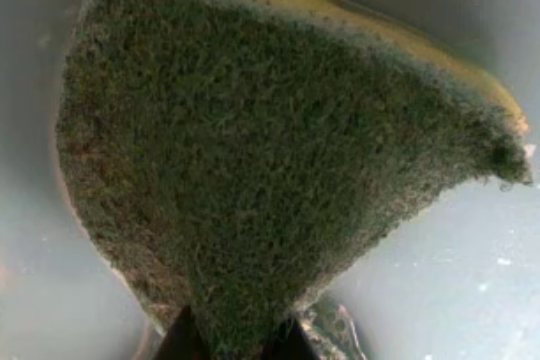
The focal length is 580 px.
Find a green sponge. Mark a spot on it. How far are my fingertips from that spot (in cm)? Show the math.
Where the fingertips would meet: at (229, 335), depth ~ 9.5 cm
Green sponge: at (272, 124), depth ~ 8.0 cm
Forward = object depth - fingertip depth = 8.0 - 9.5 = -1.5 cm
Right of the fingertips ~ 0.6 cm
Down from the fingertips ~ -3.5 cm
Total distance = sqrt(forward**2 + right**2 + down**2) = sqrt((-1.5)**2 + 0.6**2 + (-3.5)**2) = 3.9 cm
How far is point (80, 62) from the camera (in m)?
0.09
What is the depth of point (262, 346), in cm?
8.2
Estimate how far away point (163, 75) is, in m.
0.08
